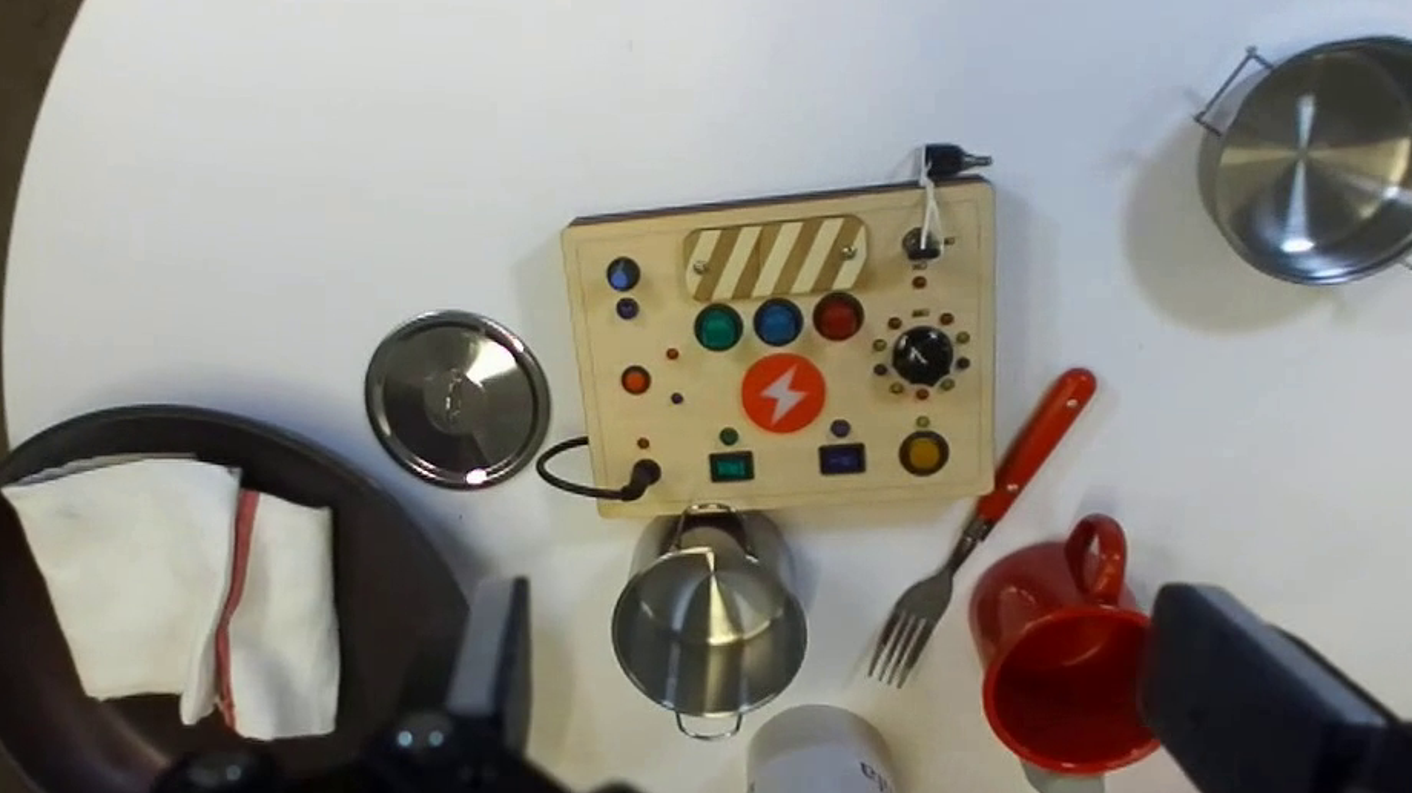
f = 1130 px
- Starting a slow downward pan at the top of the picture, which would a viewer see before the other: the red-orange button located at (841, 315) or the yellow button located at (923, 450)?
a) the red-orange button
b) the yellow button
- a) the red-orange button
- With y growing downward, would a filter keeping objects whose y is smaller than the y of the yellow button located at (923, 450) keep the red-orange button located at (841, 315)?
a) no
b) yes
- b) yes
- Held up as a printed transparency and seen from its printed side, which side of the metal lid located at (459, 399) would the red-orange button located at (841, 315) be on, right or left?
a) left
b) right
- b) right
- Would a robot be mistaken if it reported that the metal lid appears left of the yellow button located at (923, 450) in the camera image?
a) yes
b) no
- b) no
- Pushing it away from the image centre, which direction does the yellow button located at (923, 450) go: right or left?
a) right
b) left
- a) right
